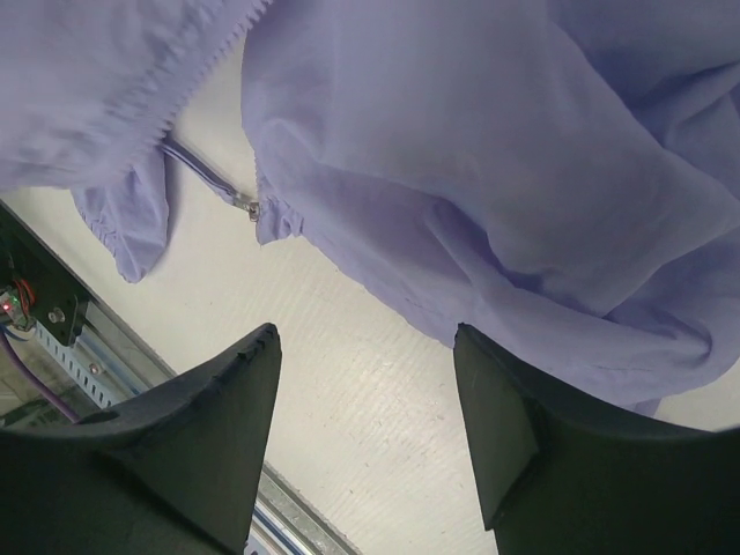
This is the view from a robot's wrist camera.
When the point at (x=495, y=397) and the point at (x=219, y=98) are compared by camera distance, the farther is the point at (x=219, y=98).
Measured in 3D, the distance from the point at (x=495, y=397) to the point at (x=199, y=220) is 9 in.
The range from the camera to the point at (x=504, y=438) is 4 in.
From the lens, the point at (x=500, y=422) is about 4 in away.
